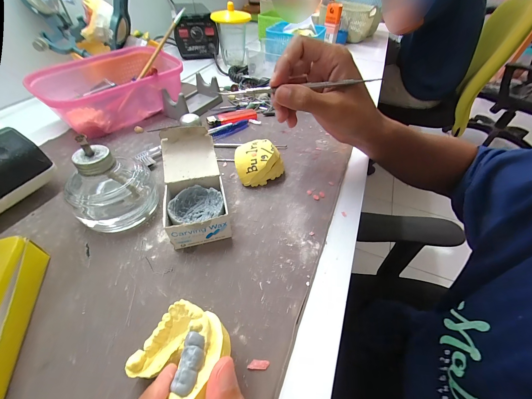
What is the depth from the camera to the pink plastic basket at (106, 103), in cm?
36.4
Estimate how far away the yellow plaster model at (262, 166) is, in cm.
27.4
